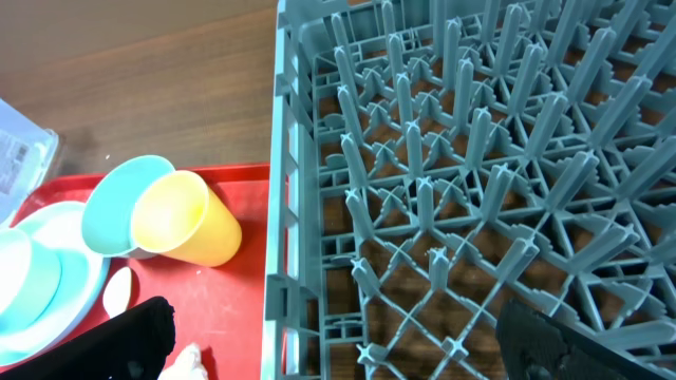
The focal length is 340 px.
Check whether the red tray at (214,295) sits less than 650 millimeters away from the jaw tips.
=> yes
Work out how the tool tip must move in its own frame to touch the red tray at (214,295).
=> left: 121 millimeters, down: 167 millimeters, forward: 194 millimeters
